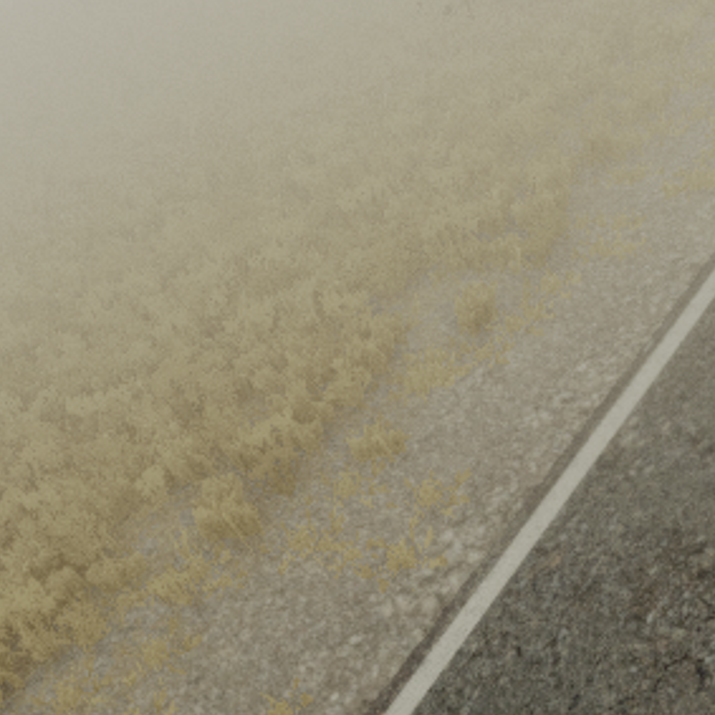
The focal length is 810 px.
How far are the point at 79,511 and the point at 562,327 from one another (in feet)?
16.8

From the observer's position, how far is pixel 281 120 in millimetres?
15807

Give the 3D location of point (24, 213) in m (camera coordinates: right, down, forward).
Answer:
(-6.58, -2.71, 16.15)

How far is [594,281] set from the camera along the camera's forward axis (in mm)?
8719

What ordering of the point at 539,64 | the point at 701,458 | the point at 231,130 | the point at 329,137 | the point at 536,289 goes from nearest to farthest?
the point at 701,458, the point at 536,289, the point at 539,64, the point at 329,137, the point at 231,130

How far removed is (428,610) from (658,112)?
7908 mm

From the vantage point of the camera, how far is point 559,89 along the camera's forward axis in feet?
41.6

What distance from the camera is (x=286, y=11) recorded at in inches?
899

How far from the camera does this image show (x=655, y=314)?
7.90 m

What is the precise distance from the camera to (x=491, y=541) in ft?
20.1

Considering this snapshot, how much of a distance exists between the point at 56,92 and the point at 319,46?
380 inches

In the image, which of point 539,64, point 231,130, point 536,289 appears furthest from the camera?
point 231,130

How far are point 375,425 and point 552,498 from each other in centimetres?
178

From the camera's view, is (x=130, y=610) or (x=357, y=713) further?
(x=130, y=610)

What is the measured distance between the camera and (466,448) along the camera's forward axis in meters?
7.17

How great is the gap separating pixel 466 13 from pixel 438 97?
3408mm

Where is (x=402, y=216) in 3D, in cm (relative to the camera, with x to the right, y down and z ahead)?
(55, -175, 1139)

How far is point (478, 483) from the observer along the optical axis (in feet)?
22.1

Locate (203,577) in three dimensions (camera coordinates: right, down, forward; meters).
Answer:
(-1.34, 1.91, 6.67)

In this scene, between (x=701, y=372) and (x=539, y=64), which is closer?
(x=701, y=372)

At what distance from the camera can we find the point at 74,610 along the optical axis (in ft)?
21.1

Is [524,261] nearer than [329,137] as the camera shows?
Yes

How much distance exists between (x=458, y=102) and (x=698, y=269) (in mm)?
5331
